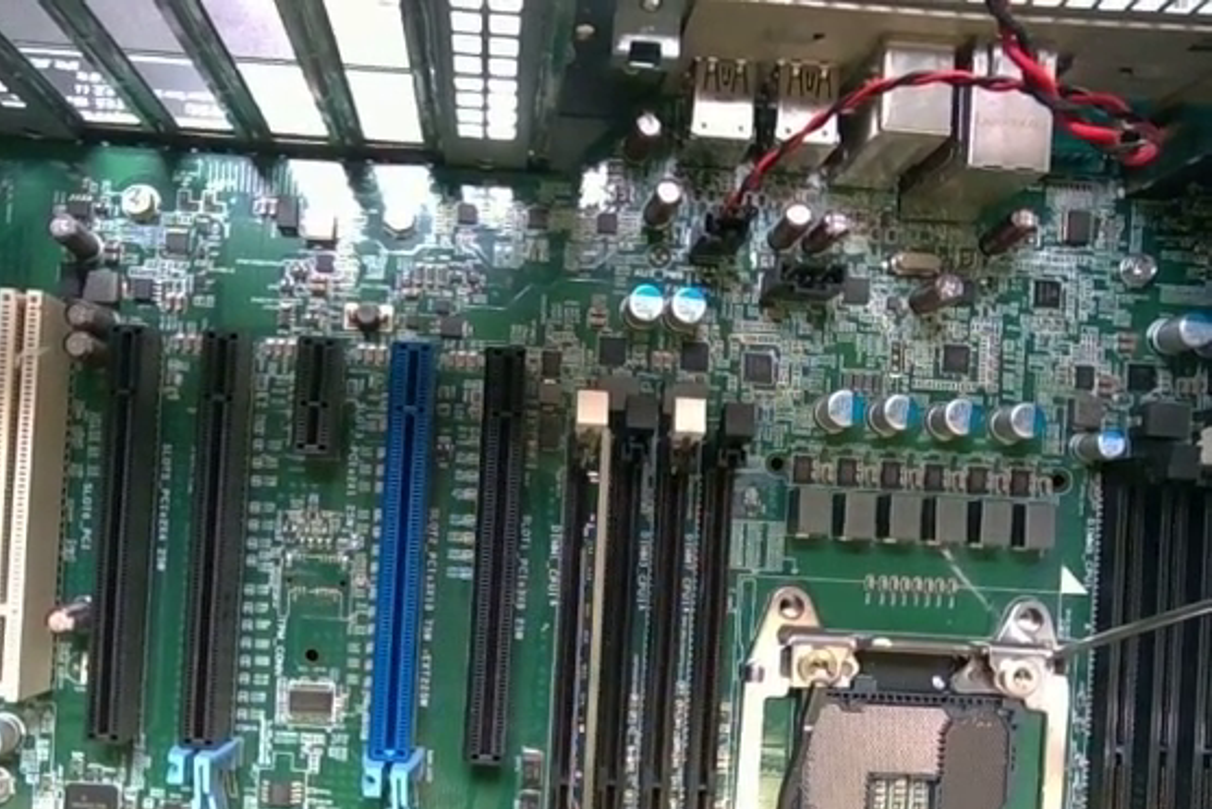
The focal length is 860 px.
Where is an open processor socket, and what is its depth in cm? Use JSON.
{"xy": [910, 783], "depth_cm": 19.5}
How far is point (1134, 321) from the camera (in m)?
0.198
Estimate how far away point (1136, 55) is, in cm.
17.0
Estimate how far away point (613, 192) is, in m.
0.196
